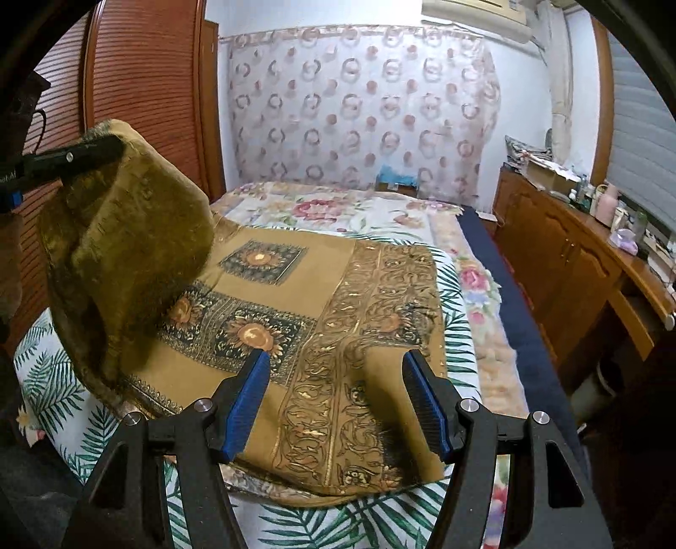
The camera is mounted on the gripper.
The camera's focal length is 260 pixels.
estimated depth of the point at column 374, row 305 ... 0.29 m.
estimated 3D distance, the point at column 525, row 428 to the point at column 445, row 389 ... 0.03 m.
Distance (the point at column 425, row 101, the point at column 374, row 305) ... 2.09 m.
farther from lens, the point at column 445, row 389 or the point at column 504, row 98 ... The point at column 504, row 98.
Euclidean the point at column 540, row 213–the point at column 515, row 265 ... 0.45 m.
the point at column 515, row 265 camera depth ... 1.54 m.
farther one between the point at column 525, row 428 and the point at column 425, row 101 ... The point at column 425, row 101.
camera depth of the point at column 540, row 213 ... 1.21 m.
